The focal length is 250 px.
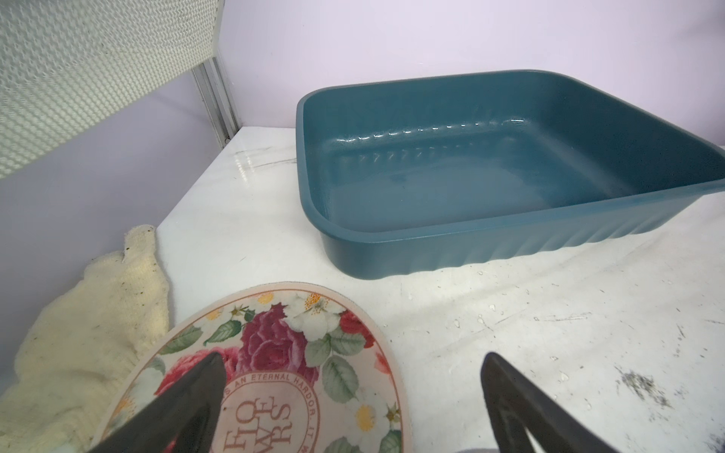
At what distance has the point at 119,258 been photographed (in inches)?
9.30

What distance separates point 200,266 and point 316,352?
0.445 ft

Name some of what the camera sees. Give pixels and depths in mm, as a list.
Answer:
- rose-print coaster (297, 345): 178 mm
- cream cloth (79, 333): 182 mm
- box (470, 234): 172 mm

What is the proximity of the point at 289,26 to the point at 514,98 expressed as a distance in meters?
0.319

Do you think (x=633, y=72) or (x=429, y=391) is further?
(x=633, y=72)

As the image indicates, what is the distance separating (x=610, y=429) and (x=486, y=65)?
0.363 m

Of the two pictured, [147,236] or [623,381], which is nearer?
[623,381]

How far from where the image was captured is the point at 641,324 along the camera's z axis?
183mm

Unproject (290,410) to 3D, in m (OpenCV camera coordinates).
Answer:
(-0.040, 0.105, 0.152)

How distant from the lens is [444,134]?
37.0 cm

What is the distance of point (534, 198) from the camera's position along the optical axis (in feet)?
0.889

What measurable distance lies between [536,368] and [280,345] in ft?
0.563

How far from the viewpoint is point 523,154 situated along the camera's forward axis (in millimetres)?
326

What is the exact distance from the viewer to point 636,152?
0.872 ft

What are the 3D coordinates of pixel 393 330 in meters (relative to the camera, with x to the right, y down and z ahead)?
(0.026, 0.074, 0.186)

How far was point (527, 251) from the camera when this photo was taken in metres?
0.218

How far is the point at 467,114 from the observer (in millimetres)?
363

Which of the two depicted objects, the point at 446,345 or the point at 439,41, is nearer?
the point at 446,345
